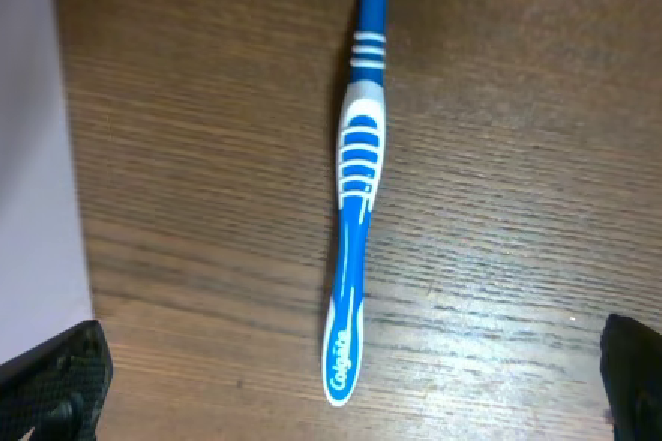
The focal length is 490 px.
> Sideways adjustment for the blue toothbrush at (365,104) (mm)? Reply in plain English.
It comes to 6 mm right.
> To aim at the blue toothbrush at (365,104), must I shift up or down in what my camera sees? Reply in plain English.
Should be up.
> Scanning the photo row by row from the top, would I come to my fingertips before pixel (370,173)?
No.
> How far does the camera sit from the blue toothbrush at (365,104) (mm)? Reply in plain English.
The depth is 132 mm.
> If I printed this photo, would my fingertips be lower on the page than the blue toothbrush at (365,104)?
Yes.
